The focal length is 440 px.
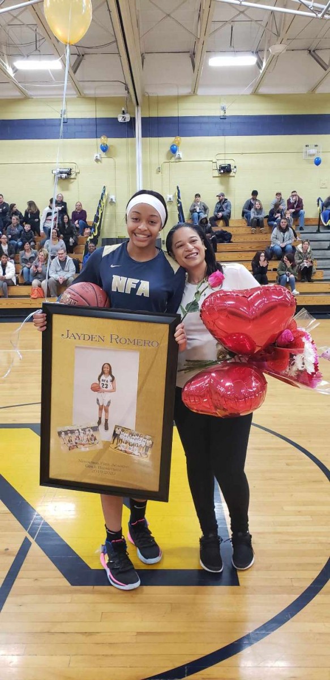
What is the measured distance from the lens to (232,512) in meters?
1.78

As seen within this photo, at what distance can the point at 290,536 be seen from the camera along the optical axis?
6.54 feet

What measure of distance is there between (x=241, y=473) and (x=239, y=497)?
104mm

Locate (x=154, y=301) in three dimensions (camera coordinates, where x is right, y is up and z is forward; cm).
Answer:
(-4, 13, 155)

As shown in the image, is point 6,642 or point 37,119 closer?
point 6,642

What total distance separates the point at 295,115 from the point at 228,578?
1204 centimetres

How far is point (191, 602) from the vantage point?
1.62 metres

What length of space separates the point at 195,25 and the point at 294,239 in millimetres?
4946

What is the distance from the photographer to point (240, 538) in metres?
1.80

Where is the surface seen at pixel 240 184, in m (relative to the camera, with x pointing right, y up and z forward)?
(1.97, 4.04, 11.45)

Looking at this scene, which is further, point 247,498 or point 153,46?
point 153,46

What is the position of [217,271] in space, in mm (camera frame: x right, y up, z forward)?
(188, 248, 1588)

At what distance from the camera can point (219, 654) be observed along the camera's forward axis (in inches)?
54.7

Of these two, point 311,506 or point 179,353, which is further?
point 311,506

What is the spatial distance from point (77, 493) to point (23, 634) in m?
0.92

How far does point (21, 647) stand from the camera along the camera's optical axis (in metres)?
1.43

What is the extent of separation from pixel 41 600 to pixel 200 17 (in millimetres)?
8942

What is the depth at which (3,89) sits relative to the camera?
11.0 metres

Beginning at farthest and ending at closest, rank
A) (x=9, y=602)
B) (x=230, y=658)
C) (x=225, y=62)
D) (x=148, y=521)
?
1. (x=225, y=62)
2. (x=148, y=521)
3. (x=9, y=602)
4. (x=230, y=658)

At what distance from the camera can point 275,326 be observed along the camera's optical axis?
1.36 metres

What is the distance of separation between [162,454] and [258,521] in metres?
0.89

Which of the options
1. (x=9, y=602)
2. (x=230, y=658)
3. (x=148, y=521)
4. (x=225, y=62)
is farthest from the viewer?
(x=225, y=62)

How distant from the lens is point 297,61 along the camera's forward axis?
10781mm
